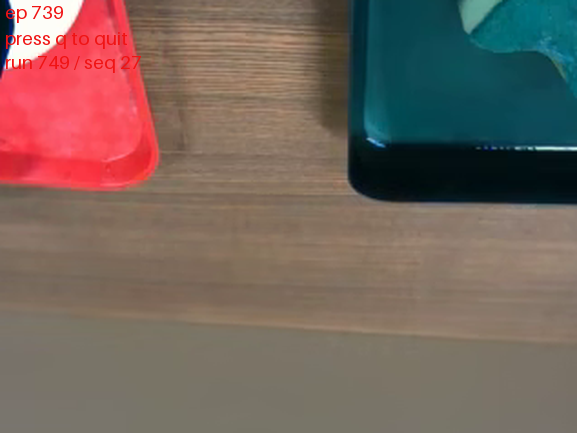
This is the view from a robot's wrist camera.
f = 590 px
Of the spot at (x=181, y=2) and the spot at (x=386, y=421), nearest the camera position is the spot at (x=181, y=2).
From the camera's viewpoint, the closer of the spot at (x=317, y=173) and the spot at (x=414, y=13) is the spot at (x=414, y=13).
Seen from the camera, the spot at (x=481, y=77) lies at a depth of 31.7 cm.
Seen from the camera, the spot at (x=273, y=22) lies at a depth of 30.1 cm.
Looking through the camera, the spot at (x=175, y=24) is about 30.7 cm away.
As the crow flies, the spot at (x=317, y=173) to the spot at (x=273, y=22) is 12.0 cm.
